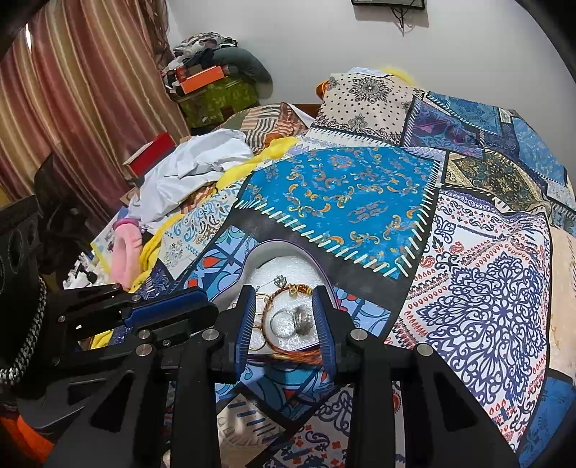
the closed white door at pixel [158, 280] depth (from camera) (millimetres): not in frame
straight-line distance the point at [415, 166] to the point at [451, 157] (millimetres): 87
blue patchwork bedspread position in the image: [342, 187]
